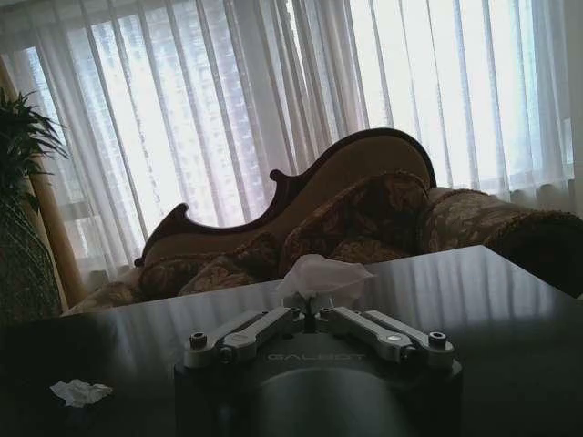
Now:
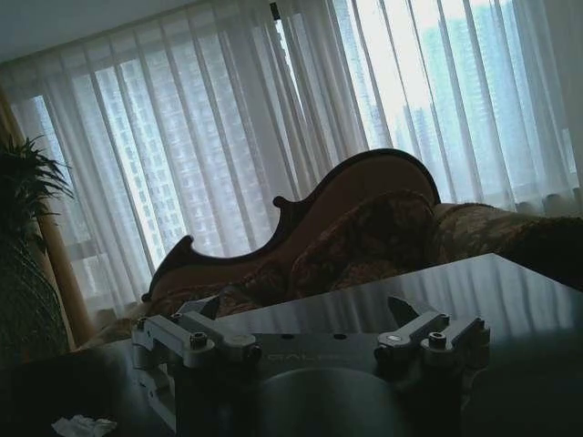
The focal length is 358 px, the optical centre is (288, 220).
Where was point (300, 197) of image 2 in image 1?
[297, 171]
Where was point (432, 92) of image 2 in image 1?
[438, 72]
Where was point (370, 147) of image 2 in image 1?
[371, 125]
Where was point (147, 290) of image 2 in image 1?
[139, 255]
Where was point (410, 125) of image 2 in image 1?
[413, 105]
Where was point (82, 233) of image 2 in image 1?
[75, 193]
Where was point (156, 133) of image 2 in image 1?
[153, 93]
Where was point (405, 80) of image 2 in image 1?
[412, 57]
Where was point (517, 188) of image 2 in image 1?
[513, 176]
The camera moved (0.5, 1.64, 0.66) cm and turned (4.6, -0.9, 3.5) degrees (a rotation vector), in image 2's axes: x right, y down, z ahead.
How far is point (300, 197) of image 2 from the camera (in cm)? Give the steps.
Same point in image 1: (297, 171)
Lens distortion: small
With the camera's turn undone = (297, 171) rotated by (-4.6, 0.9, -3.5) degrees = (300, 199)
Parallax in y = 199 − 197 = 2 px, too small to triangulate
Depth ≈ 246.3 cm
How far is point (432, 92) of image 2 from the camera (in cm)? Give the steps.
Same point in image 1: (438, 72)
Lens distortion: small
With the camera's turn undone = (438, 72) rotated by (-4.6, 0.9, -3.5) degrees = (432, 95)
Parallax in y = 95 − 92 = 3 px, too small to triangulate
Depth ≈ 236.8 cm
